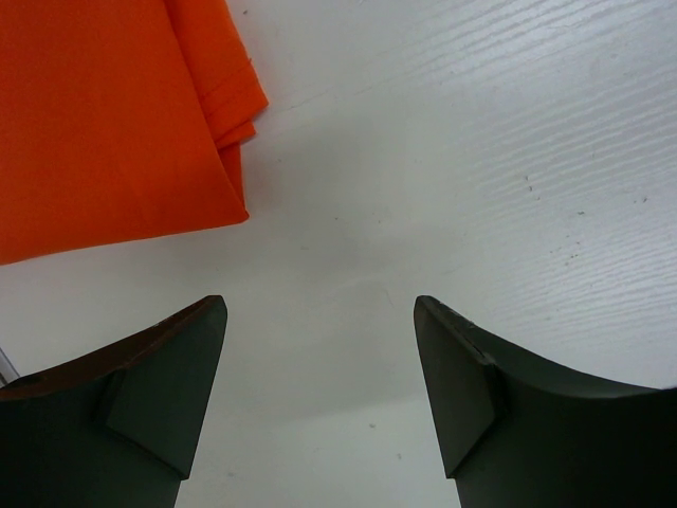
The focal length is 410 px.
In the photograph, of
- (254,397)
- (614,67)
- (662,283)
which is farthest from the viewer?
(254,397)

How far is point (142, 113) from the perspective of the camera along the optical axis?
16.2 centimetres

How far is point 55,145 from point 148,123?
1.75 inches

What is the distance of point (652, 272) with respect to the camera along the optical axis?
0.174 meters

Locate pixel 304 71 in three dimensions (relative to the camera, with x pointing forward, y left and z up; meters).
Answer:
(0.168, 0.011, 0.077)

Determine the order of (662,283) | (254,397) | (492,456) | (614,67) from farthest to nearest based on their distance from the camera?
(254,397)
(662,283)
(614,67)
(492,456)

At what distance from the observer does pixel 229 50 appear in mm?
158

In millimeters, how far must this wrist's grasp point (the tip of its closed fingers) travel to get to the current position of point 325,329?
60

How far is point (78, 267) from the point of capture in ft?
0.712

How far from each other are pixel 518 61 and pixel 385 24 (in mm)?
53

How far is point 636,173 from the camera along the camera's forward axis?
0.532 feet

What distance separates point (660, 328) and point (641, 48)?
0.117 meters

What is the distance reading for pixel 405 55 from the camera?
0.527ft

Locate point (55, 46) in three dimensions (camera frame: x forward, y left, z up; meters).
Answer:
(0.160, 0.108, 0.084)

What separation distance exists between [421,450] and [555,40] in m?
0.202

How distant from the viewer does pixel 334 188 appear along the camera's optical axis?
0.183 metres

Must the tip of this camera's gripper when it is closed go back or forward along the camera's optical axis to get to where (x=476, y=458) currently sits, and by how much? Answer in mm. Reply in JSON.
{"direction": "back", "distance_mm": 62}

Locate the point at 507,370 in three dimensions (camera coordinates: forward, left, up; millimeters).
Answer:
(78, -34, -21)

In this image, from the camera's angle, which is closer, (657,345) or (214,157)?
(214,157)

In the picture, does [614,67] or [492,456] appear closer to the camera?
[492,456]

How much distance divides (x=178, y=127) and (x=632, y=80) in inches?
6.83

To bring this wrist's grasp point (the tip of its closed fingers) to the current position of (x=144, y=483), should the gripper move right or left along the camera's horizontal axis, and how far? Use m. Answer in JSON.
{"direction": "left", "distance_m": 0.036}

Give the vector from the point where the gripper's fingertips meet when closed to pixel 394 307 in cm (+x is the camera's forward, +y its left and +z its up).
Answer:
(4.8, -3.5, -0.6)

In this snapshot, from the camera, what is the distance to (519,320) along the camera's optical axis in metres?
0.190

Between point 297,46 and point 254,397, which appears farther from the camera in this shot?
point 254,397

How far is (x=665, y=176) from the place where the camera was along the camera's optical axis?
0.528 feet

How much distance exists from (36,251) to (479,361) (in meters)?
0.206
